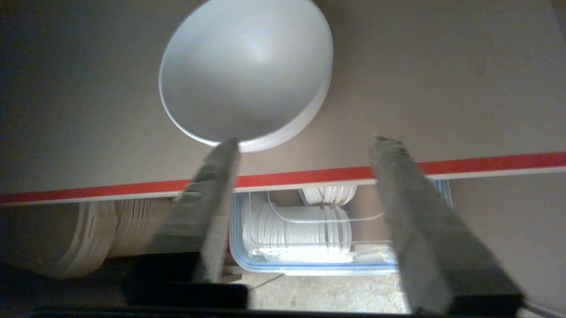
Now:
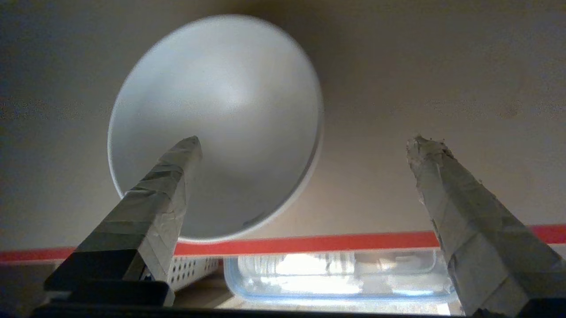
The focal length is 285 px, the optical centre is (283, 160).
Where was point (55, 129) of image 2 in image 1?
[96, 86]
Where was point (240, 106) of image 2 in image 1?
[263, 65]
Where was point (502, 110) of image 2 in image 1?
[474, 72]
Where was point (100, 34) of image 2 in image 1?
[142, 10]
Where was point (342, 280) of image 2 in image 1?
[338, 250]
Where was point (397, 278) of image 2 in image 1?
[389, 248]
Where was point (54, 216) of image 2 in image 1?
[91, 157]
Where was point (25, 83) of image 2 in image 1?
[72, 49]
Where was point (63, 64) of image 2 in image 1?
[107, 34]
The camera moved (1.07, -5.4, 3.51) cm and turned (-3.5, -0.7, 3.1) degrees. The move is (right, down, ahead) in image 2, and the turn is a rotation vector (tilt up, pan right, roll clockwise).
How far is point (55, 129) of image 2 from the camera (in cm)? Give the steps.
Same point in image 1: (96, 86)
Lens distortion: small
Corrected for the turn = (96, 86) rotated by (3.5, 0.7, -3.1) degrees = (94, 78)
Parallax in y = 78 − 129 = -51 px
Pixels from centre = 78 − 160 = -82 px
Depth = (focal length × move down − pixels from centre × move ahead) ÷ parallax = (285 × (-5.4) − (-82) × 3.51) ÷ (-51) = (-1539 − (-287.82)) ÷ (-51) = -1251.18 ÷ (-51) = 24.5 cm
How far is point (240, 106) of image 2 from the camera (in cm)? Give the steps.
Same point in image 1: (263, 65)
Lens distortion: small
Corrected for the turn = (263, 65) rotated by (3.5, 0.7, -3.1) degrees = (260, 46)
Parallax in y = 46 − 106 = -60 px
Pixels from centre = 46 − 160 = -114 px
Depth = (focal length × move down − pixels from centre × move ahead) ÷ parallax = (285 × (-5.4) − (-114) × 3.51) ÷ (-60) = (-1539 − (-400.14)) ÷ (-60) = -1138.86 ÷ (-60) = 19.0 cm
